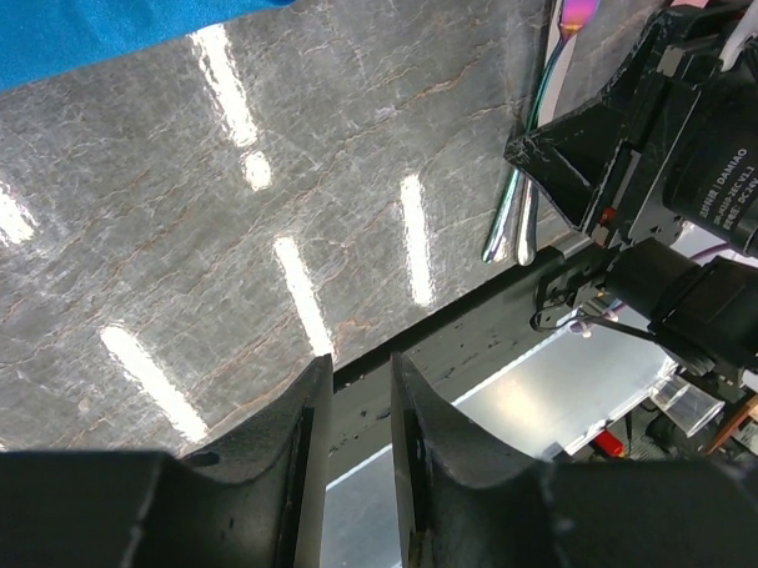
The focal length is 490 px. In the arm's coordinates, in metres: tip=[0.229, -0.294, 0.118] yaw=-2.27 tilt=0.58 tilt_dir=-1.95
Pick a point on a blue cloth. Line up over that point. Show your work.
Blue cloth: at (15, 43)
Going straight down, the gripper lands at: (233, 207)
Offset right in the picture ≈ -0.056 m
Offset up in the picture ≈ 0.078 m
Picture right, in the arm's axes = (cos(yaw), sin(yaw)) = (cos(-2.27), sin(-2.27)) = (-0.644, -0.765)
Picture up, in the arm's axes = (-sin(yaw), cos(yaw)) = (0.765, -0.644)
Move = offset right × picture right + offset up × picture up = -0.056 × (-0.644, -0.765) + 0.078 × (0.765, -0.644) = (0.096, -0.007) m
Goal = tip + move = (0.229, -0.294) + (0.096, -0.007) = (0.325, -0.301) m
Distance to move = √(0.096² + (-0.007)²) = 0.096 m
Lined up to begin with (within 0.02 m)? 0.096 ≥ 0.02, so no
